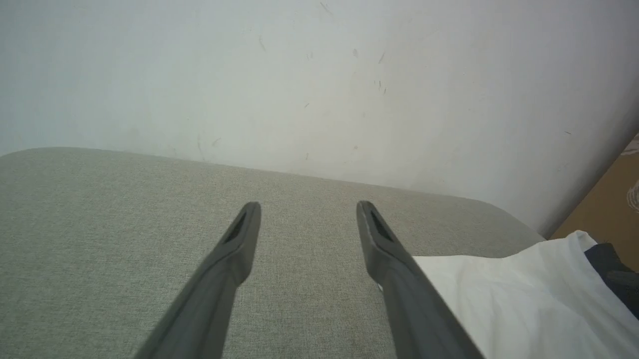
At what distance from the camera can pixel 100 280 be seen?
0.212 metres

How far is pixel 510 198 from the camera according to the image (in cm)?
85.5

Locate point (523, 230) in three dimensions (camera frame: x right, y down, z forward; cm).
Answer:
(44.9, 12.7, 52.2)

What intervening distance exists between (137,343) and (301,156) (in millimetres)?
506

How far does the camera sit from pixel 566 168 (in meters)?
0.830

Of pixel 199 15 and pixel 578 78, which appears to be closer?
pixel 199 15

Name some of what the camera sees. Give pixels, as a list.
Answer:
- garment (524,304)

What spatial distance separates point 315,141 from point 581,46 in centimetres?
75.8

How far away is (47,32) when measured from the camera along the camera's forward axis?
43.8 centimetres

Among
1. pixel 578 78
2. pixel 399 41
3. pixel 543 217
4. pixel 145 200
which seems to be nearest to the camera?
pixel 145 200

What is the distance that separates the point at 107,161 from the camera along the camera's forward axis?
15.72 inches

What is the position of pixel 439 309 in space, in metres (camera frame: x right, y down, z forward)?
(0.029, 0.033, 0.058)

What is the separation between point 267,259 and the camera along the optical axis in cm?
27.0

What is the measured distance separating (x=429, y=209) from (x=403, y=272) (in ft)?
1.505

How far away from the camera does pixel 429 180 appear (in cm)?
75.7

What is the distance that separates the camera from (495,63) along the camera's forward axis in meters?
0.607

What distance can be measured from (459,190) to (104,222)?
0.875 meters

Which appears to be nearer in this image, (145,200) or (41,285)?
(41,285)
